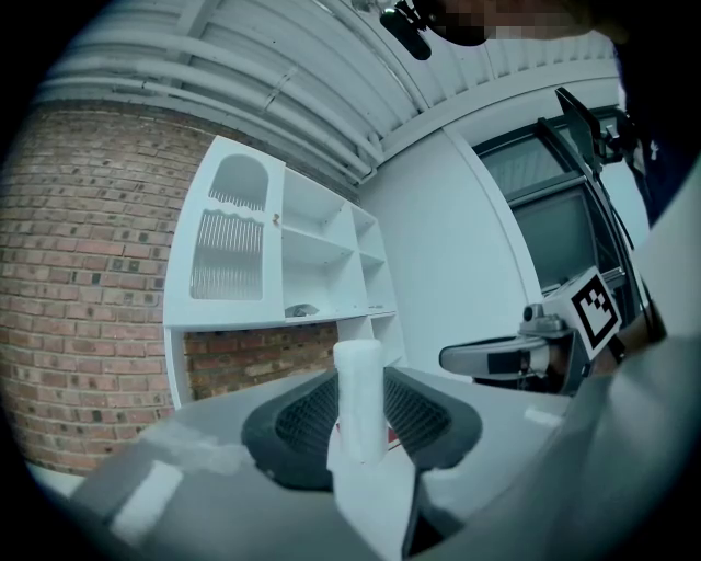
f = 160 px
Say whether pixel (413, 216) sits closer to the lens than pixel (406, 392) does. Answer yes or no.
No.
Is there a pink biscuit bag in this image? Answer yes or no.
No.
